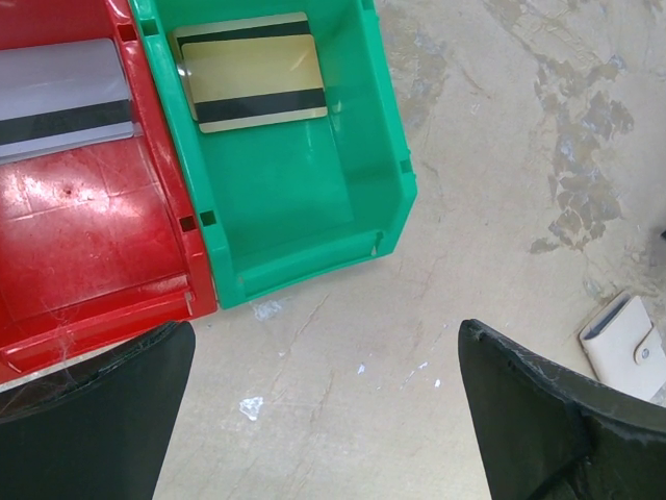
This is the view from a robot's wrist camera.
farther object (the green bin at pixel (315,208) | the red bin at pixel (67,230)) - The green bin
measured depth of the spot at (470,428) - 15 inches
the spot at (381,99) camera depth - 10 inches
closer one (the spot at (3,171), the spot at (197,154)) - The spot at (197,154)
